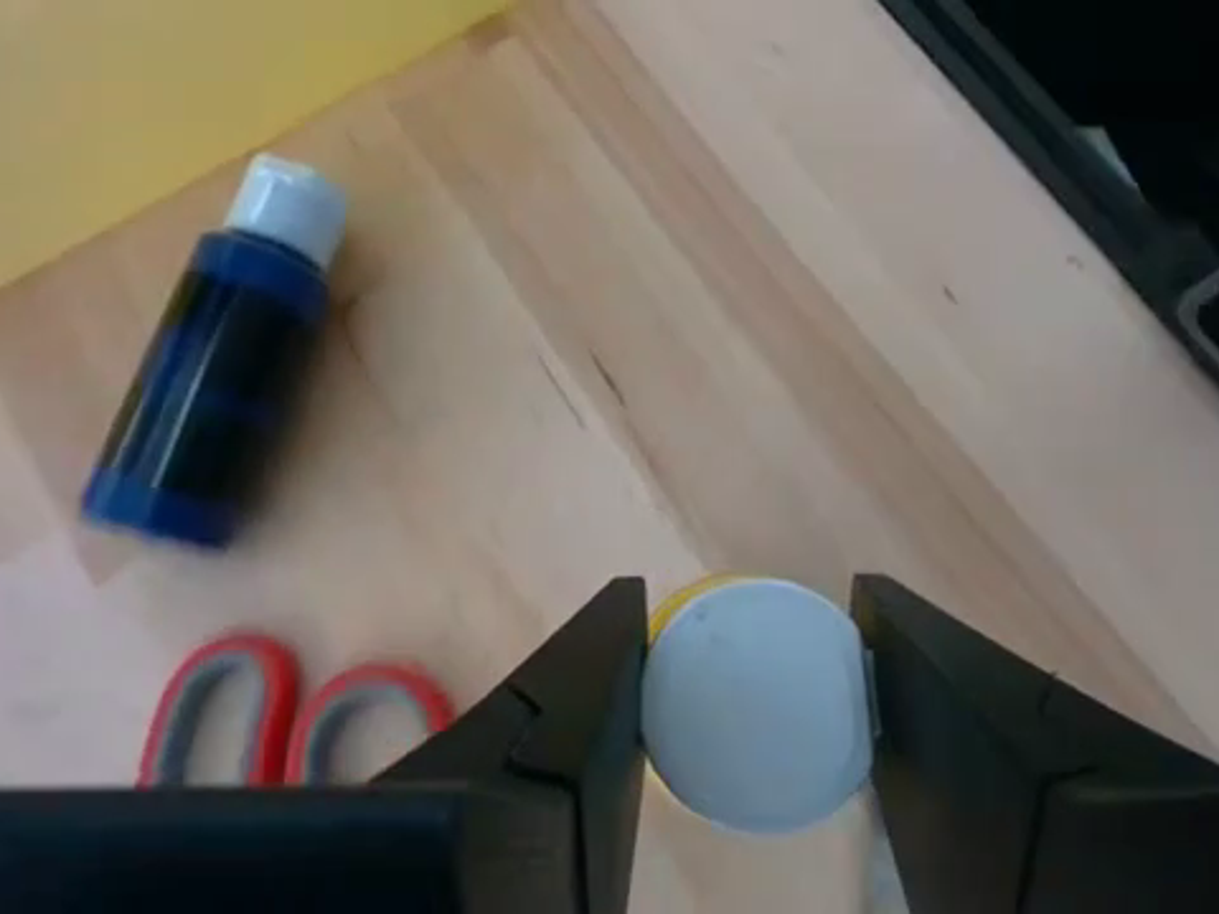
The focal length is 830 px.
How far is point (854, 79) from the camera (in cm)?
24.2
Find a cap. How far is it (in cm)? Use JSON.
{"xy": [290, 206], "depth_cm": 20.5}
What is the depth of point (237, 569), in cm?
21.1
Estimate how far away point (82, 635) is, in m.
0.208
